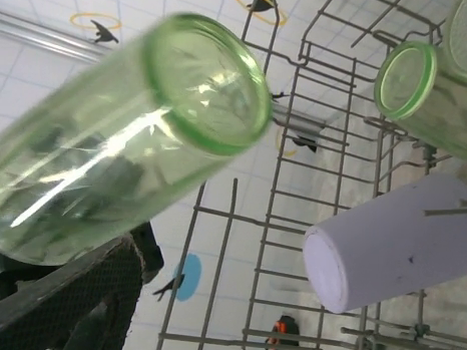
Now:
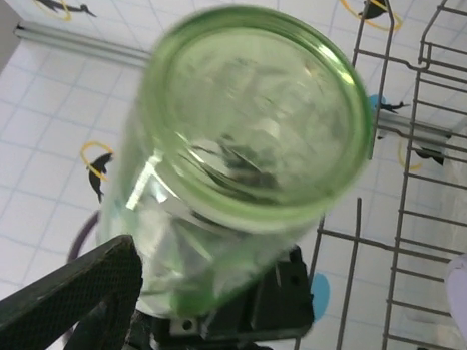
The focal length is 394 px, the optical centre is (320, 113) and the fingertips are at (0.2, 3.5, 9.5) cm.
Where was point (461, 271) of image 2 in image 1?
[315, 236]
